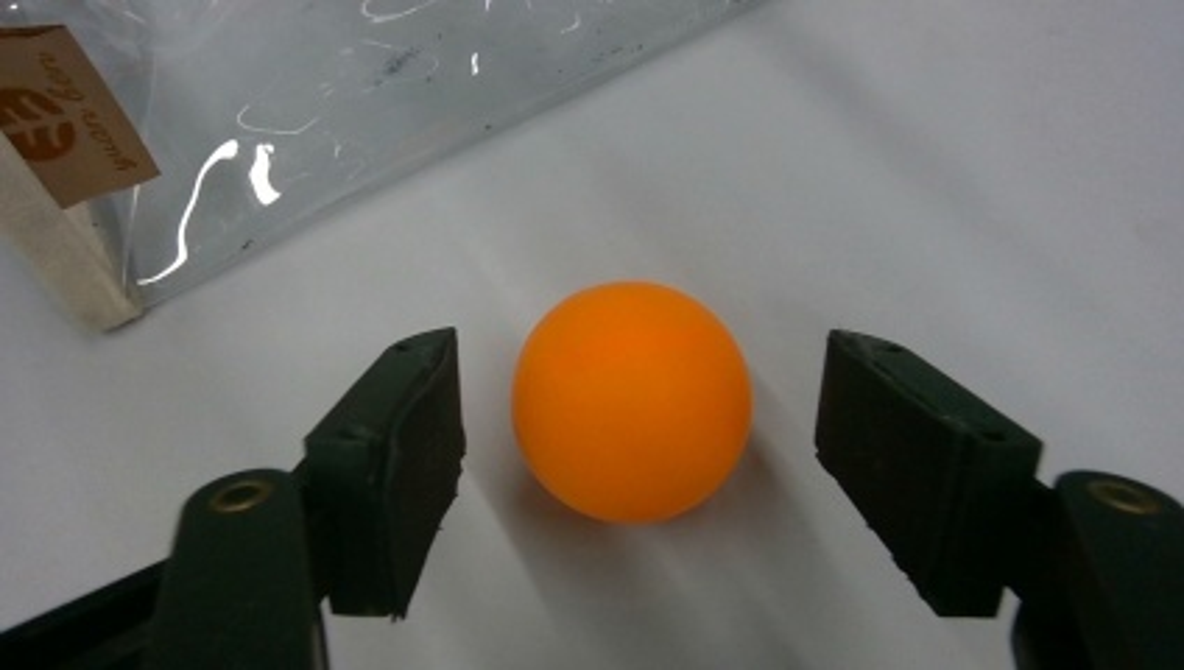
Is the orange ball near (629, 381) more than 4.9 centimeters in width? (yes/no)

no

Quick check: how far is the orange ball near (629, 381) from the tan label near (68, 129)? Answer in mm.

It's about 112 millimeters.

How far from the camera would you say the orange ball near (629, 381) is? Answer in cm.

It's 8.6 centimeters away.

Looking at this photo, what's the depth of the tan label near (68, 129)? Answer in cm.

Looks like 11.0 centimeters.

